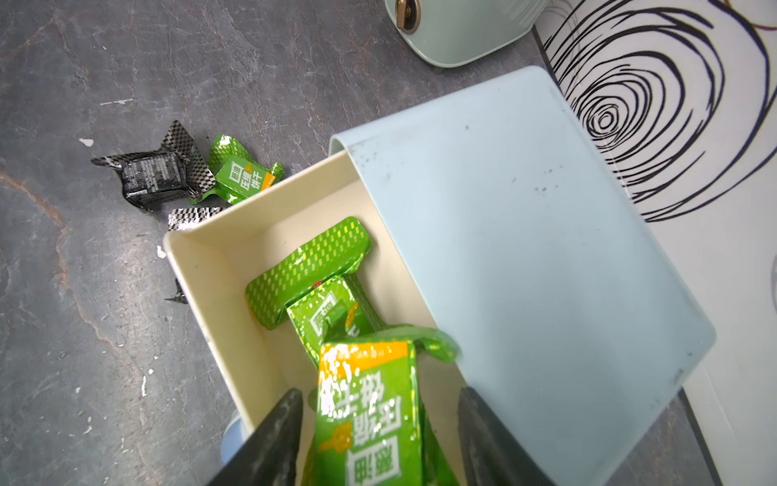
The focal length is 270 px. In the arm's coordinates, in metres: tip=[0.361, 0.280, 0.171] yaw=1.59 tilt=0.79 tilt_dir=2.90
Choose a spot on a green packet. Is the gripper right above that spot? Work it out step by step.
Green packet: at (330, 255)
Where the gripper would land: (382, 396)
Offset right in the image ≈ -0.018 m
Offset up in the image ≈ 0.055 m
Image right, in the arm's axes = (cos(yaw), sin(yaw)) = (cos(1.59), sin(1.59)) = (-0.019, 1.000)
Image up, in the arm's axes = (-sin(yaw), cos(yaw)) = (-1.000, -0.019)
Move = offset right × image right + offset up × image up = -0.018 × (-0.019, 1.000) + 0.055 × (-1.000, -0.019) = (-0.055, -0.019) m
Goal = tip + move = (0.361, 0.280) + (-0.055, -0.019) = (0.306, 0.261) m
Length of the move = √((-0.055)² + (-0.019)²) = 0.058 m
Lined up (within 0.02 m)? 0.058 ≥ 0.02, so no
